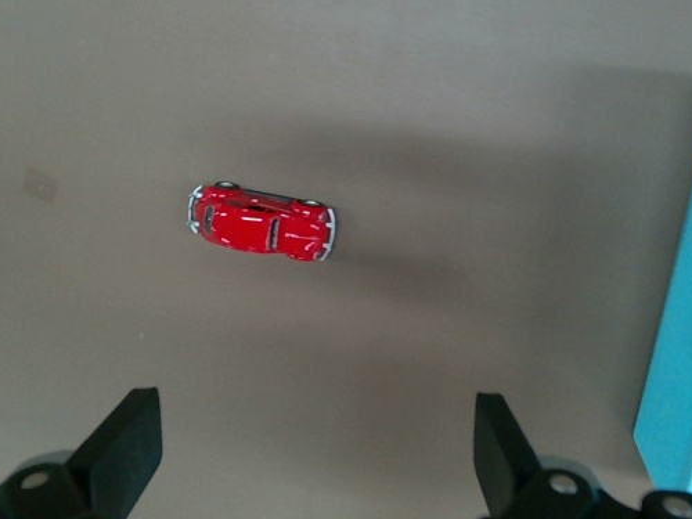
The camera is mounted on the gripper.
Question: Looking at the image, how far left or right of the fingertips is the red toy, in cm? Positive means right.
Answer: -7.3

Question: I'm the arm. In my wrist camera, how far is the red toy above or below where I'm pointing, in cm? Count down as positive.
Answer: -2.7

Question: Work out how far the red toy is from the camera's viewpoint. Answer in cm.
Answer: 39.4

